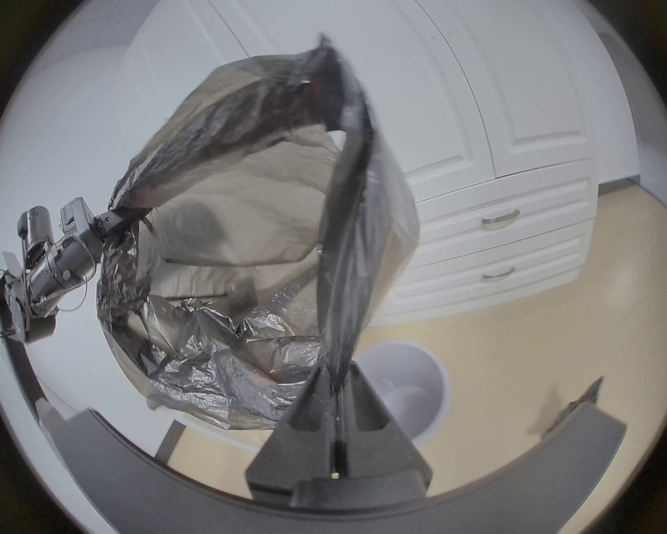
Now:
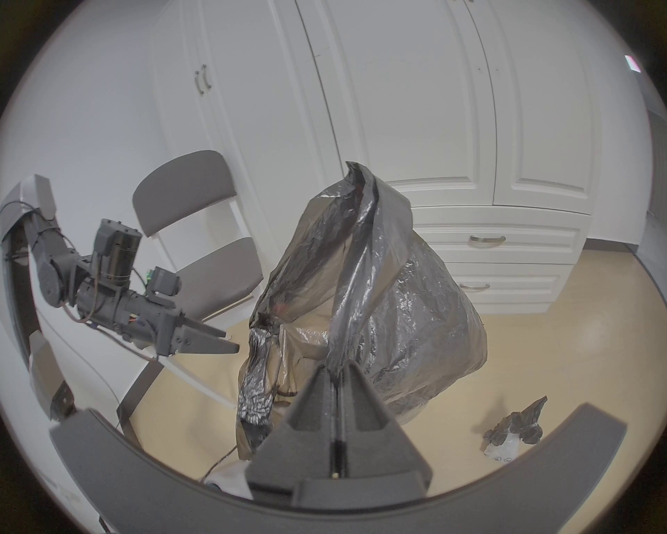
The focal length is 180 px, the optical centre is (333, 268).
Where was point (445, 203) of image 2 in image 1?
[444, 191]
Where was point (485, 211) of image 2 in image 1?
[490, 187]
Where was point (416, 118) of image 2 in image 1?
[386, 107]
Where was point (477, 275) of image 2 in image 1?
[499, 260]
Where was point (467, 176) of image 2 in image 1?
[459, 154]
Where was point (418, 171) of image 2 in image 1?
[405, 164]
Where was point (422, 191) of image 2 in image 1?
[416, 184]
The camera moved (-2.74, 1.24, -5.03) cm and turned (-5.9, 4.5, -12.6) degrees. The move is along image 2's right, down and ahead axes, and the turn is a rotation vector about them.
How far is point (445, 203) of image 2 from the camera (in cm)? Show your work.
Match in image 1: (444, 191)
Lens distortion: too large to triangulate
Depth by eye ≈ 41.1 cm
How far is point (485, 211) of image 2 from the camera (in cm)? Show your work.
Match in image 1: (490, 187)
Lens distortion: too large to triangulate
Depth by eye ≈ 37.3 cm
